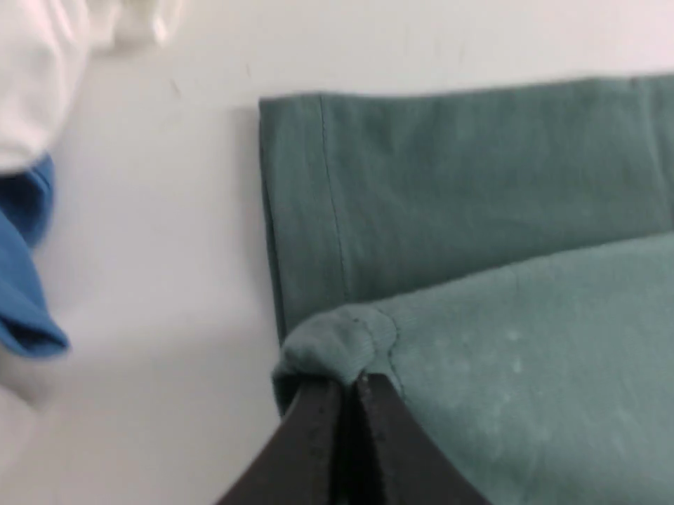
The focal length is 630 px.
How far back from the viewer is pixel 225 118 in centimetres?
21.7

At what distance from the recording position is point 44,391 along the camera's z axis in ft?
0.653

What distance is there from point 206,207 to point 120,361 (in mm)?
57

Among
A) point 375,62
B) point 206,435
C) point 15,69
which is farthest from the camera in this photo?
point 375,62

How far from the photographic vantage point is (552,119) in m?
0.221

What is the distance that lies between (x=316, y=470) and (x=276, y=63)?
17.0 centimetres

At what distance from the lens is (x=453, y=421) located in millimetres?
178

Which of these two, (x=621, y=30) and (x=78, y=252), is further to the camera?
(x=621, y=30)

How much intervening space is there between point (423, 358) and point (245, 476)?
0.104m

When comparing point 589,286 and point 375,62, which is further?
point 375,62

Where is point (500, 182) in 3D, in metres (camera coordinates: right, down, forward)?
(0.056, -0.024, 0.216)

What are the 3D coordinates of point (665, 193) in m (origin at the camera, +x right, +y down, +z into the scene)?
(0.112, -0.020, 0.219)

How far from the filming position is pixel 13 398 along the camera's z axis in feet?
0.604

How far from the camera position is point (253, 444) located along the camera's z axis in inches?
7.91

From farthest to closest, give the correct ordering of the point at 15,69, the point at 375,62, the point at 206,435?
the point at 375,62 > the point at 206,435 > the point at 15,69

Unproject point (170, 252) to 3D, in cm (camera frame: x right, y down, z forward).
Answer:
(-5.5, 0.0, 20.9)

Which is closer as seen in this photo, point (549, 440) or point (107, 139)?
point (549, 440)

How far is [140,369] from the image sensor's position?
202 mm

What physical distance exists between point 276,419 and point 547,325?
0.089 meters

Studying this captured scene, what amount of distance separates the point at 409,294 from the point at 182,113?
0.325 feet

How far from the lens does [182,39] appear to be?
22.0 cm

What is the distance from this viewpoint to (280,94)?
220 millimetres

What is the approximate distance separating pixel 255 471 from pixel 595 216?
0.171 m
